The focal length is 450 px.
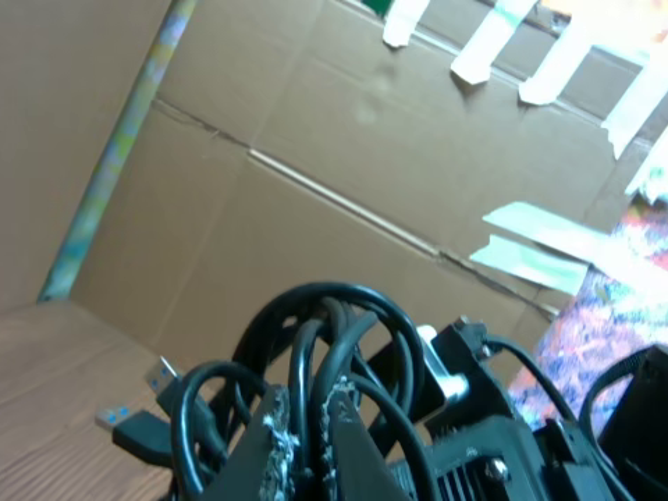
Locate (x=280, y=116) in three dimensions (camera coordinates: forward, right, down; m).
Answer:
(0.801, -0.096, -0.239)

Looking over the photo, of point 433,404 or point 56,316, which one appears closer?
point 433,404

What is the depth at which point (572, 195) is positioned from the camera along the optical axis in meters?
0.751

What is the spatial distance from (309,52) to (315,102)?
86 mm

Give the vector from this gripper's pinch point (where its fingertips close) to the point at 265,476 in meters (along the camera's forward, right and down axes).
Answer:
(-0.035, -0.005, -0.003)

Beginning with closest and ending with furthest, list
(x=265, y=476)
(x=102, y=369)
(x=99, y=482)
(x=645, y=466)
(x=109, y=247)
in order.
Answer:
(x=265, y=476), (x=645, y=466), (x=99, y=482), (x=102, y=369), (x=109, y=247)

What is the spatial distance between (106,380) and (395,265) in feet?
1.723

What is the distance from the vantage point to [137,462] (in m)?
0.615

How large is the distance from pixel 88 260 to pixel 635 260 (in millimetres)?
996

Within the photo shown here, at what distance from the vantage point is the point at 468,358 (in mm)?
221

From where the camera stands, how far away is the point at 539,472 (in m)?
0.164

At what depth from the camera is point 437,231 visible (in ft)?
2.574

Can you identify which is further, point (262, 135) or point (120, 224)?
point (120, 224)

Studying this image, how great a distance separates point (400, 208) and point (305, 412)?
2.351 ft

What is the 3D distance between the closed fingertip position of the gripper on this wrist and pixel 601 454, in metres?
0.178

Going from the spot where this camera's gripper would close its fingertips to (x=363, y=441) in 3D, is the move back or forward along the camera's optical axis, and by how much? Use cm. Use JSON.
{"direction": "back", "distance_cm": 2.6}

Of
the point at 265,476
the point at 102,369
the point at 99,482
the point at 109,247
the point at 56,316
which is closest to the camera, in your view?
the point at 265,476

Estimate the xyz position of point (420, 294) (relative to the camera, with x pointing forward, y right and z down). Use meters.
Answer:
(0.798, 0.151, 0.076)

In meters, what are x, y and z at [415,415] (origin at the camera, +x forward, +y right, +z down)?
(0.227, 0.040, 0.082)

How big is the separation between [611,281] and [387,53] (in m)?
0.535

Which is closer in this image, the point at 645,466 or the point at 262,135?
the point at 645,466

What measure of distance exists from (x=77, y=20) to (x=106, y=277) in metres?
0.473

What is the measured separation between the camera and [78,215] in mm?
827

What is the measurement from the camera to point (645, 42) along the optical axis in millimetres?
716

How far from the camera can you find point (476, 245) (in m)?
0.779

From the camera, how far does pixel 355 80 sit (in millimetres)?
779

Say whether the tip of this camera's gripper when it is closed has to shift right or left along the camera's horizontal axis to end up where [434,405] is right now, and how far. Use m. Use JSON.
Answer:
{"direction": "right", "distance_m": 0.053}
